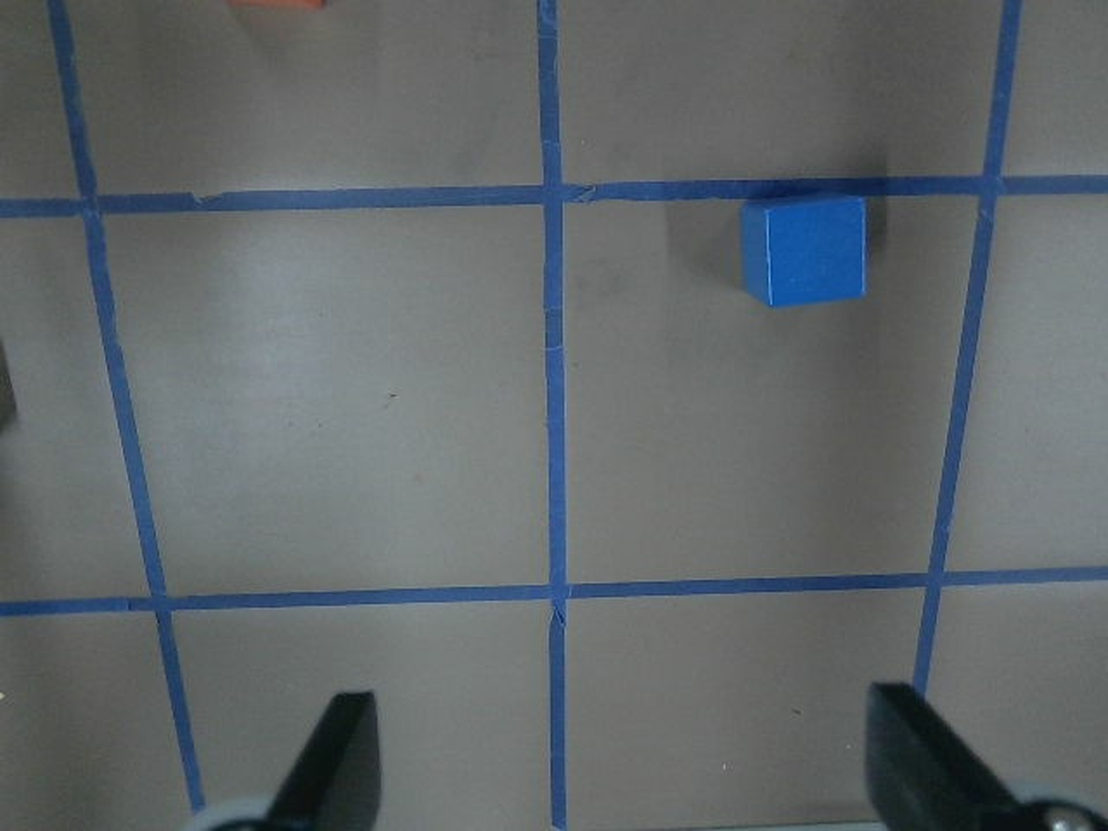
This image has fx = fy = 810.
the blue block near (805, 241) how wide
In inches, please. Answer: 2.4 in
